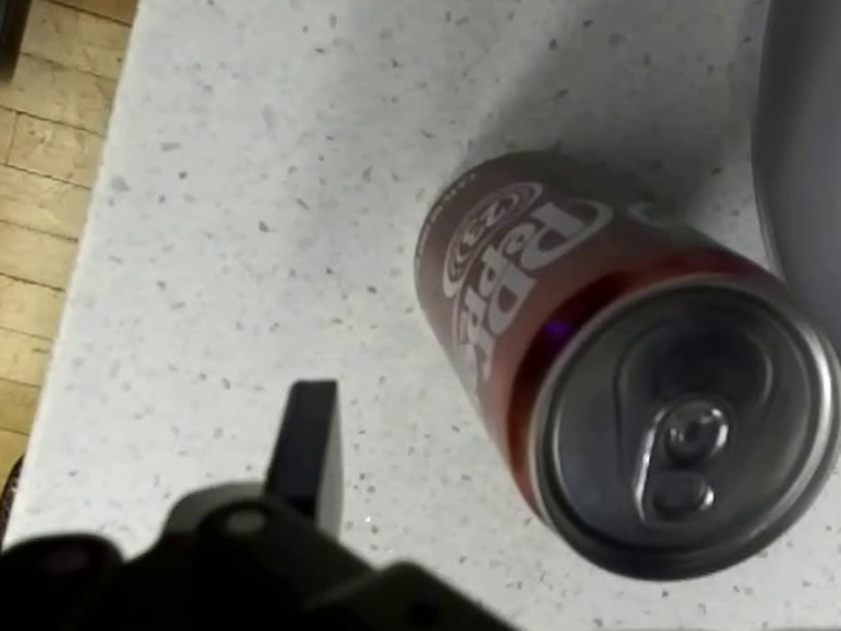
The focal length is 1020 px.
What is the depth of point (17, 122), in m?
1.052
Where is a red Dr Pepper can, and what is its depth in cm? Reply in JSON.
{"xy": [648, 369], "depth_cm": 15.9}
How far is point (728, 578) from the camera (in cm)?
30.5
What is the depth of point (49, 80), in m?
1.046
